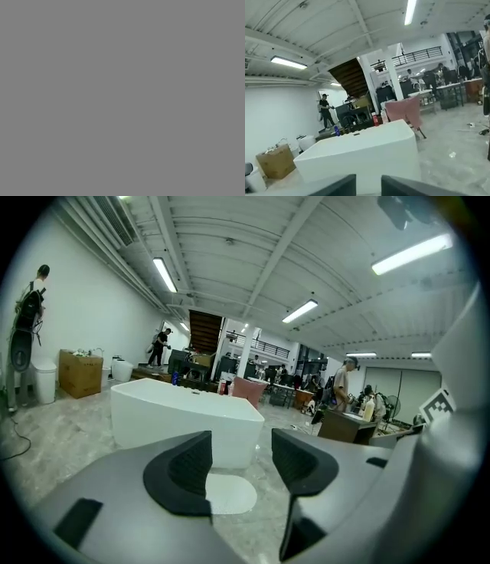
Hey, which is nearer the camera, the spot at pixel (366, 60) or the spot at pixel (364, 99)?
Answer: spot at pixel (364, 99)
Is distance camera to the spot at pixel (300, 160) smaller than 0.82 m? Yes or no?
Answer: No
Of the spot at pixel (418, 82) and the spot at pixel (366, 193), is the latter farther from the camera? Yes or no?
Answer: No
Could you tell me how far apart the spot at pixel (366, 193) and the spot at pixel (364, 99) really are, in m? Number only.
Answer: 3.05
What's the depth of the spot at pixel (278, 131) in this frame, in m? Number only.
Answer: 2.68
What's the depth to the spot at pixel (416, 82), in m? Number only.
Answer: 3.86
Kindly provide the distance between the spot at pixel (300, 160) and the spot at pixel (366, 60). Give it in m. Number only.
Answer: 4.27
